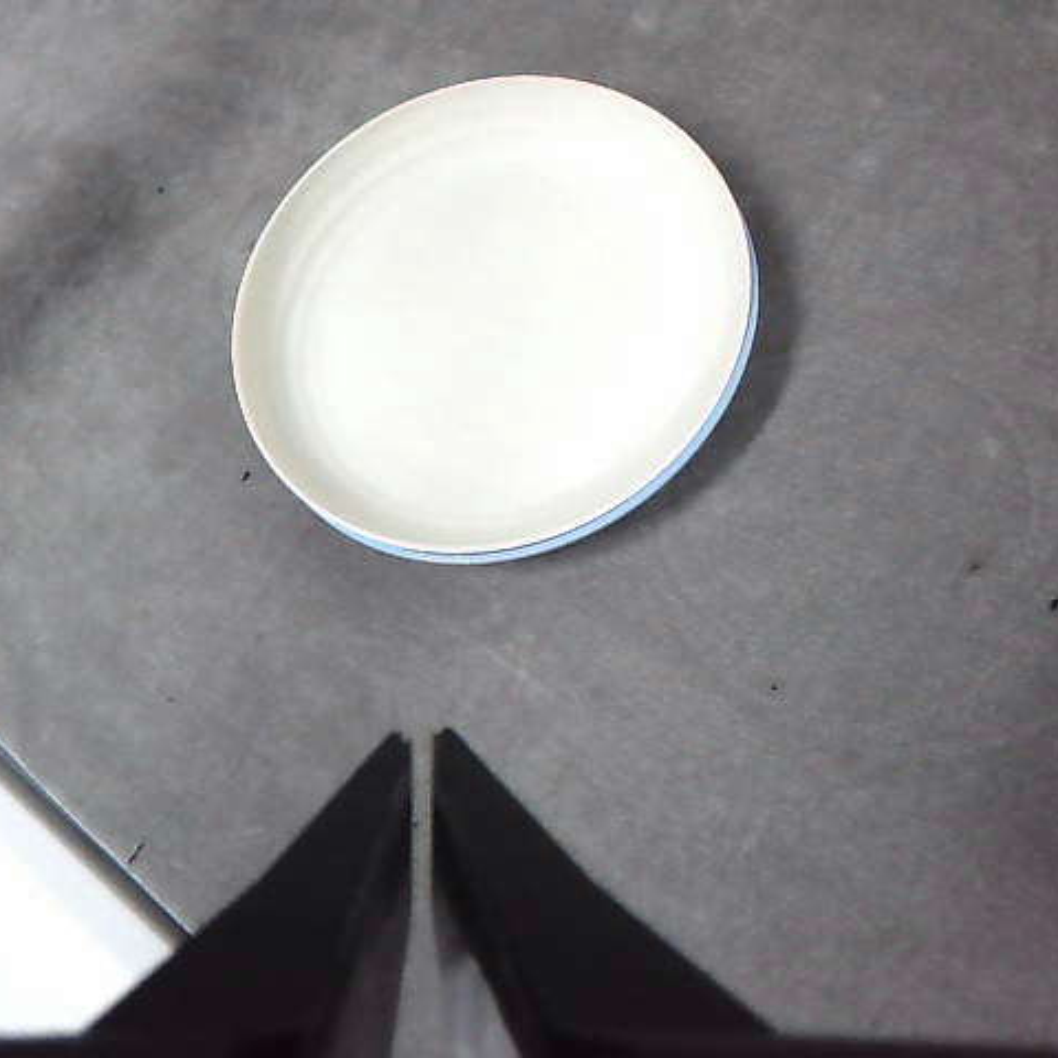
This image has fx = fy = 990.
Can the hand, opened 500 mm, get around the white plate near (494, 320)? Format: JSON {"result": true}
